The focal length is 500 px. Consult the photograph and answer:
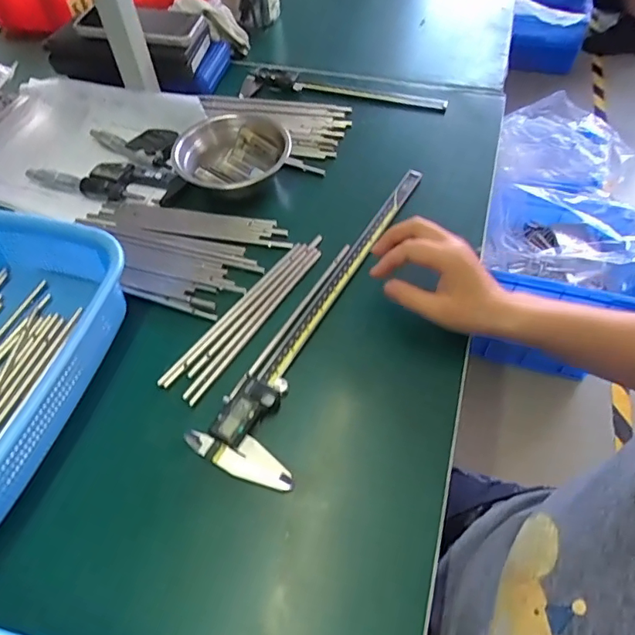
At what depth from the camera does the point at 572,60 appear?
1827 millimetres

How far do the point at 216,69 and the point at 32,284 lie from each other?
1.202 feet

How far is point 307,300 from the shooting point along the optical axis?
476mm

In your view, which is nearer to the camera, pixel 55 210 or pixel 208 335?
pixel 208 335

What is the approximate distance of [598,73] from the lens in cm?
177.5

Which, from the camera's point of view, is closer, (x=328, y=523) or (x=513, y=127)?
(x=328, y=523)

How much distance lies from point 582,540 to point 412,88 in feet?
1.97

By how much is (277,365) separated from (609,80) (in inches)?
77.53

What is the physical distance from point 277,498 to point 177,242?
28.6cm

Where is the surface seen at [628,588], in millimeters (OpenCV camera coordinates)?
(125, 108, 201)

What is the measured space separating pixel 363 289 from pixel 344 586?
0.812 feet

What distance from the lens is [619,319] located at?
1.289ft

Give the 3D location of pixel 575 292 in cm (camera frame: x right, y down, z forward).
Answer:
(50.6, -4.9, 98.4)

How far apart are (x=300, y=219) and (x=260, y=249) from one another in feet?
0.40

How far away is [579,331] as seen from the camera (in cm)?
39.5

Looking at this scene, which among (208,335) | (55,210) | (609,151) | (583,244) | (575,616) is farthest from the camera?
(609,151)

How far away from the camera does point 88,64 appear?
2.049 ft

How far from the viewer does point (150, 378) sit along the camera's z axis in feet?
1.43

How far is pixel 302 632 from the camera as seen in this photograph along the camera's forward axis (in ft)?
1.09

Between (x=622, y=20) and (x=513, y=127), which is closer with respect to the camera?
(x=513, y=127)

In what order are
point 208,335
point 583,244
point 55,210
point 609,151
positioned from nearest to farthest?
point 208,335 → point 55,210 → point 583,244 → point 609,151

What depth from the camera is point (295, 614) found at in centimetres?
33.7

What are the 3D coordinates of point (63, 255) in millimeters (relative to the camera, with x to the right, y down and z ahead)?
(-237, -58, 469)
